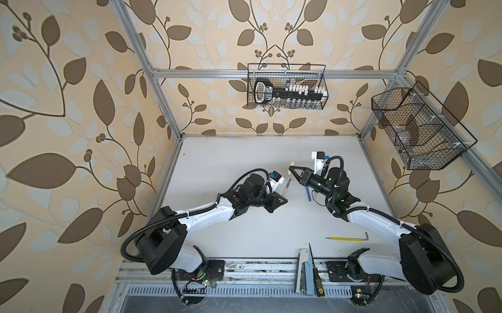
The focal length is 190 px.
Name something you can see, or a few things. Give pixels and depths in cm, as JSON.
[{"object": "aluminium front rail", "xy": [195, 280], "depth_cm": 66.6}, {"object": "black screwdriver", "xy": [319, 288], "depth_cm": 69.0}, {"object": "beige blue utility tool", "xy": [303, 261], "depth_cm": 74.9}, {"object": "black socket set rail", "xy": [294, 95], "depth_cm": 83.5}]
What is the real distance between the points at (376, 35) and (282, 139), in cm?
67.6
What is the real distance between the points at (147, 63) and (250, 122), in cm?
59.4
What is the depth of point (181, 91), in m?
1.027
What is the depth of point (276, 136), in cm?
124.1
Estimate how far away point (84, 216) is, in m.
0.601
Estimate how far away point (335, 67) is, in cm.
91.6
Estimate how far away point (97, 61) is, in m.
0.658
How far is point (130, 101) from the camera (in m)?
0.819
